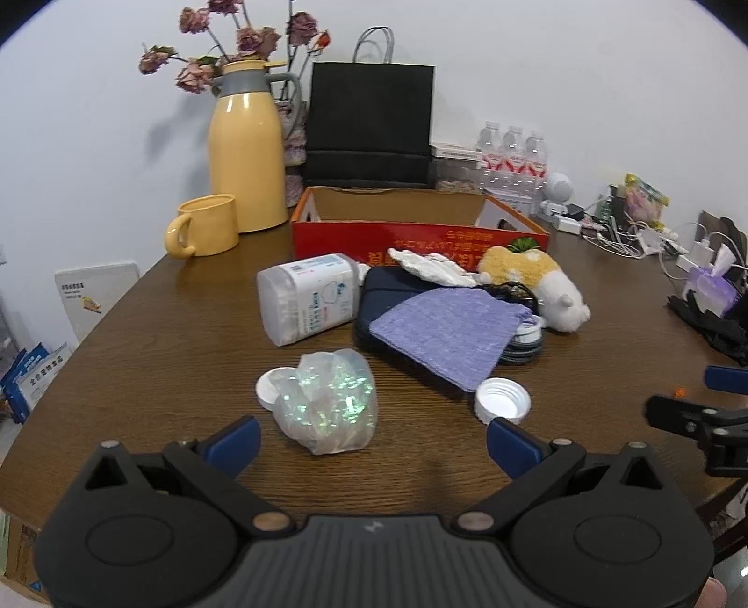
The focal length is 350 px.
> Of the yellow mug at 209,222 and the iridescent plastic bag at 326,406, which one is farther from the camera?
yellow mug
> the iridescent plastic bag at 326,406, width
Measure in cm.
5.9
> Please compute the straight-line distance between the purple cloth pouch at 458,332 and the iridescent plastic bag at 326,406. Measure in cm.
15.1
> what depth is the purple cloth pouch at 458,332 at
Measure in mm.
292
